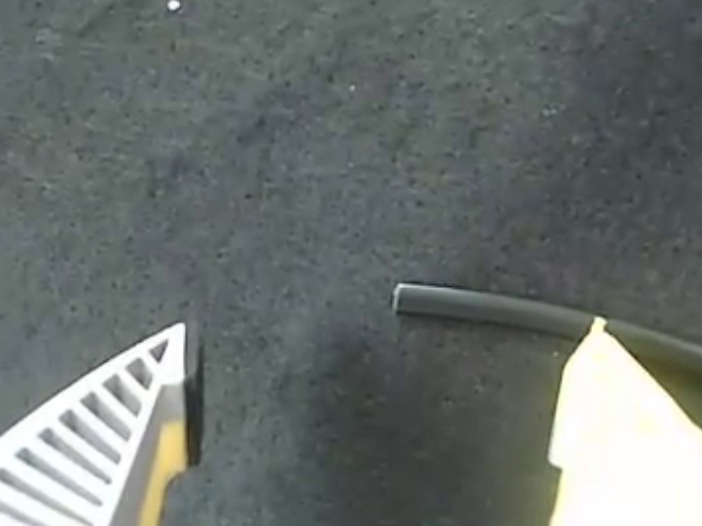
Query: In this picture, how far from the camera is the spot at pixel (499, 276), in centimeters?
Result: 17.6 centimeters
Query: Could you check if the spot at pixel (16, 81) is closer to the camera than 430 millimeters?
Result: Yes
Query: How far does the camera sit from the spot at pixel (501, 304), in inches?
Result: 6.9 inches
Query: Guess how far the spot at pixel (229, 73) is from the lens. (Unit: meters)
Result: 0.197 meters
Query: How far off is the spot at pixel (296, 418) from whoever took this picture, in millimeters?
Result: 179 millimeters
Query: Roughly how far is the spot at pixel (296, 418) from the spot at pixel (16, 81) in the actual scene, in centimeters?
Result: 10.7 centimeters
